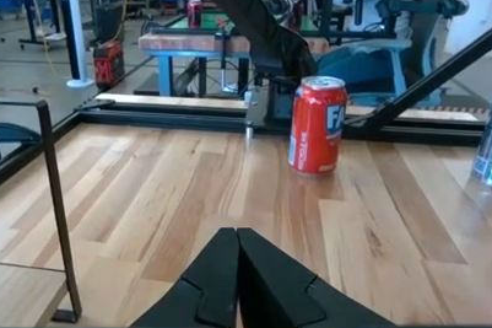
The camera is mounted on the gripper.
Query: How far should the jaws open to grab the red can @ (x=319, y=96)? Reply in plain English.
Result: Probably around 0.06 metres.
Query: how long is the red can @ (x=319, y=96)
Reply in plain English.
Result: It's 0.13 metres long.
